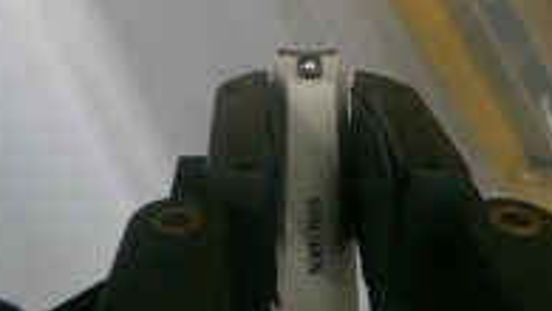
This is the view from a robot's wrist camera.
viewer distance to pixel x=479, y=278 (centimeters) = 7
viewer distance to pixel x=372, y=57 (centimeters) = 33
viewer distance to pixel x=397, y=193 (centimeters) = 8
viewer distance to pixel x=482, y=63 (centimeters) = 29
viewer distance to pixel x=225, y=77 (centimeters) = 33
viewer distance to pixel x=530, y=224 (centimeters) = 8
